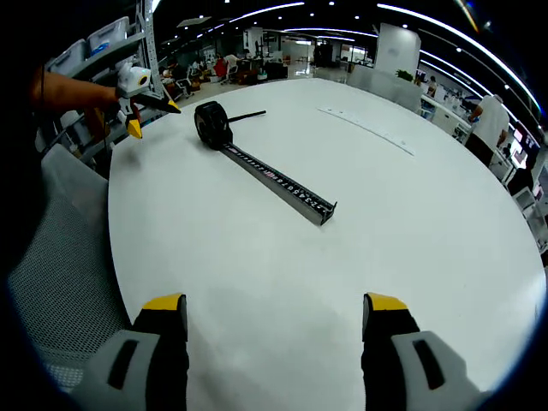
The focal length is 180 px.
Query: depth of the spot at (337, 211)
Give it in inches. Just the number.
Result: 8.9
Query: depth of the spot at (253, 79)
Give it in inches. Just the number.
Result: 136.3
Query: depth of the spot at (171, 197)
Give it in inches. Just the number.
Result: 9.7
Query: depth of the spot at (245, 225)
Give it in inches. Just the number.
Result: 8.4
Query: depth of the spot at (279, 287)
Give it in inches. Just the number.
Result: 6.6
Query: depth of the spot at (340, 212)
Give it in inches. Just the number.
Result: 8.8
